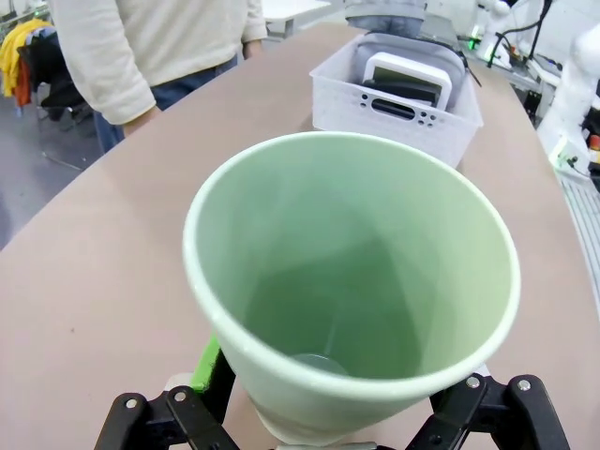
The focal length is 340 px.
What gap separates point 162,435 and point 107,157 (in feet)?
1.210

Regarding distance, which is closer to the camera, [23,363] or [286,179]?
[286,179]

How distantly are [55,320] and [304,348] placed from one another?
197 millimetres

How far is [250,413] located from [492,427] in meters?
0.148

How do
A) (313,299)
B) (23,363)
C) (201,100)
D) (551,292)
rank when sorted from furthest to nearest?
(201,100), (551,292), (23,363), (313,299)

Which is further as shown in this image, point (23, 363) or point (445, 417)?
point (23, 363)

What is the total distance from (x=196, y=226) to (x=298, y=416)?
0.057 metres

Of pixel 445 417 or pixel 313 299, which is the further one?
pixel 313 299

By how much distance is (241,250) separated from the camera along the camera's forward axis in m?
0.113

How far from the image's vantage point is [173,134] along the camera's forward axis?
0.394 metres

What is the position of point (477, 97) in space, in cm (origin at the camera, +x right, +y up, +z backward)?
(37.1, 31.5, -62.7)

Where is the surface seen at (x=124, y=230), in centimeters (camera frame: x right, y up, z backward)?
(-16.8, 1.1, -28.1)

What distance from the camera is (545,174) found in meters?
0.445

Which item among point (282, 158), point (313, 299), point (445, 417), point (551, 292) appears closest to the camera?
point (445, 417)

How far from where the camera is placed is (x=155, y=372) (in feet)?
0.658

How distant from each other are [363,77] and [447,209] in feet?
1.711

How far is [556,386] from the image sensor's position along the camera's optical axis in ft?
0.696

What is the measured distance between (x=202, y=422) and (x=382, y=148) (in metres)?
0.098

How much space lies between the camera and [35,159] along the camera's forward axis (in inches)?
75.58

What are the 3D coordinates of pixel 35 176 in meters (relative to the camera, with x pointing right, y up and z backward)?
(-1.891, 0.454, -1.791)

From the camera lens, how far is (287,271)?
0.141m

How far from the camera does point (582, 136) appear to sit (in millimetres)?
684

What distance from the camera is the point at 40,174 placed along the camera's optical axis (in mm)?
1810
